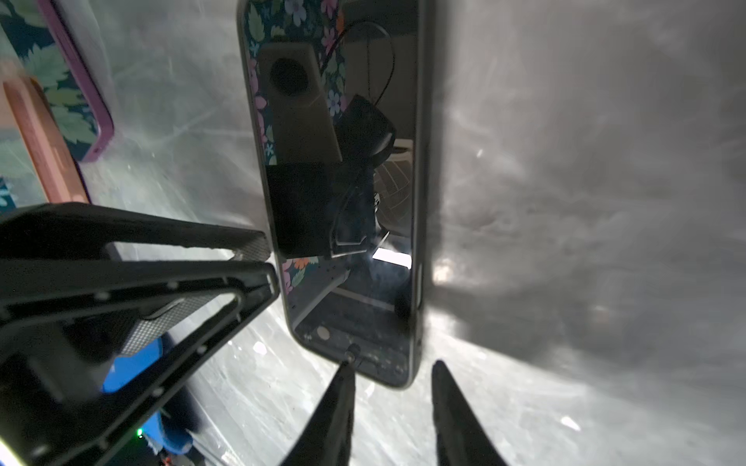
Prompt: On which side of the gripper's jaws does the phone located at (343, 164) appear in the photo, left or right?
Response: left

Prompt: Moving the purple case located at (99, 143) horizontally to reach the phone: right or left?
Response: right

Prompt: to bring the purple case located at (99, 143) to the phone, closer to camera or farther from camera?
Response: closer

